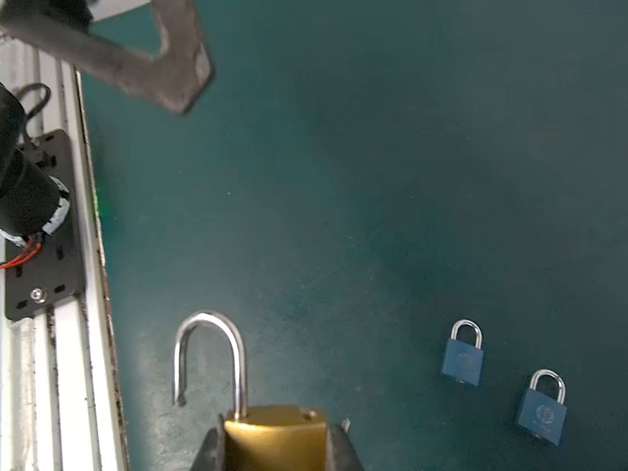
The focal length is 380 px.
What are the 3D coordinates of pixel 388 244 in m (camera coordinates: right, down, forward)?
(0.061, 0.007, 0.330)

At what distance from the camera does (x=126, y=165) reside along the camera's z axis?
1.262ft

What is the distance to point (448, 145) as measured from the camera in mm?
370

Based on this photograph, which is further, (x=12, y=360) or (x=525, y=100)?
(x=525, y=100)

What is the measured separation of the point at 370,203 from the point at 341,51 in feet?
0.624

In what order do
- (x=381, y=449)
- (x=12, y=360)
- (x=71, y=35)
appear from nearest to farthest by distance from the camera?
(x=71, y=35) → (x=381, y=449) → (x=12, y=360)

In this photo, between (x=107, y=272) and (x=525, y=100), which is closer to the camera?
(x=107, y=272)

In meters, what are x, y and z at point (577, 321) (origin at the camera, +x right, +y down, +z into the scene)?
(0.189, 0.059, 0.297)

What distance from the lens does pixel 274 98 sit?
1.347 feet

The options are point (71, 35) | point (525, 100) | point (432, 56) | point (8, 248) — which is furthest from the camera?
point (432, 56)

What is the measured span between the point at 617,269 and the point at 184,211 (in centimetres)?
35.7

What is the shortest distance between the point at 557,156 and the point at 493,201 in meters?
0.074

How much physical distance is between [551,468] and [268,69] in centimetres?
41.3

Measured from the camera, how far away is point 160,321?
310 mm

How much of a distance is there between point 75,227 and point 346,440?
35.9 cm

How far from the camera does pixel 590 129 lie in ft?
1.209

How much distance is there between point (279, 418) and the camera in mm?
91

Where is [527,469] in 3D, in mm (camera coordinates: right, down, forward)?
(134, 140, 259)

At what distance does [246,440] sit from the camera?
0.086 m

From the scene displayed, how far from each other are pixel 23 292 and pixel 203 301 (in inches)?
6.59

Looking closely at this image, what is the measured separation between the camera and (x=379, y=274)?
319mm

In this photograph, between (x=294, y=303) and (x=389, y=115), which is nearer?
(x=294, y=303)

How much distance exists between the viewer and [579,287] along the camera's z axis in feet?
1.010
